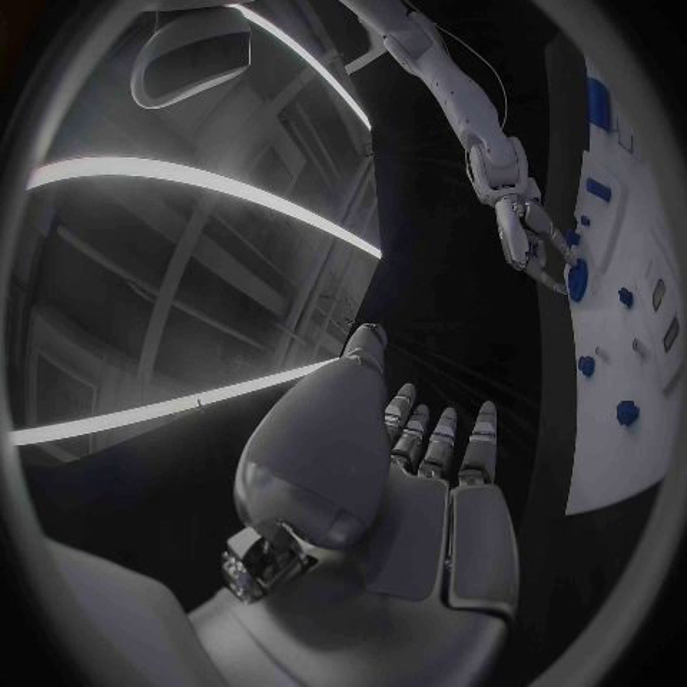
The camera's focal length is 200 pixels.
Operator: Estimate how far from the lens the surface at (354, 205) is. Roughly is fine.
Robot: 306 cm
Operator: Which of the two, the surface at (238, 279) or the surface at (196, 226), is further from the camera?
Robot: the surface at (238, 279)
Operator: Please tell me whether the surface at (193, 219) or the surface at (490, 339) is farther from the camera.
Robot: the surface at (193, 219)
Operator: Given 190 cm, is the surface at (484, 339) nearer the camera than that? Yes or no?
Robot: yes
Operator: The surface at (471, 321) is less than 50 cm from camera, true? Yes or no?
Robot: no
